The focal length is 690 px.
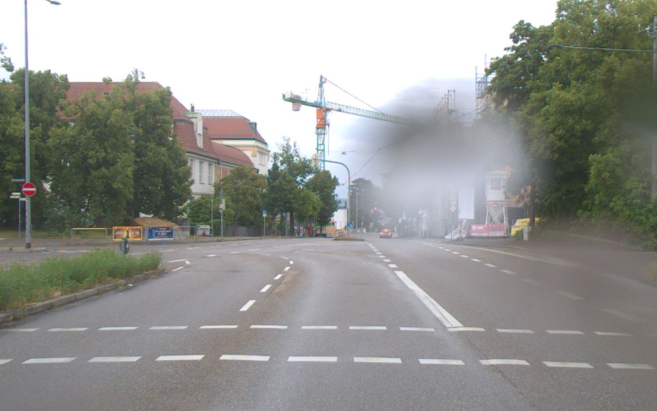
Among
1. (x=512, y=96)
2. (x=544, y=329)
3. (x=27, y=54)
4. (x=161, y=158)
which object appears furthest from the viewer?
(x=161, y=158)

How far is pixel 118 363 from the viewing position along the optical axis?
722 cm

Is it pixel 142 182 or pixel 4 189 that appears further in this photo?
pixel 142 182

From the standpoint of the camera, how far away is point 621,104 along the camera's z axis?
3687cm

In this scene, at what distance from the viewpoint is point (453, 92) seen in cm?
7497

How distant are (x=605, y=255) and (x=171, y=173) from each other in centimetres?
4073

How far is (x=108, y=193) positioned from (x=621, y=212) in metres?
37.4

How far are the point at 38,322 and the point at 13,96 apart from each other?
4827 cm

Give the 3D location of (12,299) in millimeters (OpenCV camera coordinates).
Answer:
(-4849, 1373, 10937)

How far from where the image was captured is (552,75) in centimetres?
4136

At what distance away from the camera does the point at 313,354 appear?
7713mm

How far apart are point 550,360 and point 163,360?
423 centimetres

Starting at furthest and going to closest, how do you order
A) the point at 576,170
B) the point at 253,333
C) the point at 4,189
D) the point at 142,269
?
the point at 4,189
the point at 576,170
the point at 142,269
the point at 253,333

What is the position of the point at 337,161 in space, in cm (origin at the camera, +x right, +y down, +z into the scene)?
(68, -331, 5437)

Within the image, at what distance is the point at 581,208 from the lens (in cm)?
3798

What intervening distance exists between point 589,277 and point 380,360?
1311 centimetres

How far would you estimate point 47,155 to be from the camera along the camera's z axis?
57.2m

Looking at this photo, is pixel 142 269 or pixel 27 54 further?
pixel 27 54

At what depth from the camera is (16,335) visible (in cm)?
931

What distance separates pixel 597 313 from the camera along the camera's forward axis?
11856mm

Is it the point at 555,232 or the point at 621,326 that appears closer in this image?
the point at 621,326

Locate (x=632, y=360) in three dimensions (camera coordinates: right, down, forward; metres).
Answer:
(3.40, 1.65, 7.59)

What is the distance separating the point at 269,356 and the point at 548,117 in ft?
119
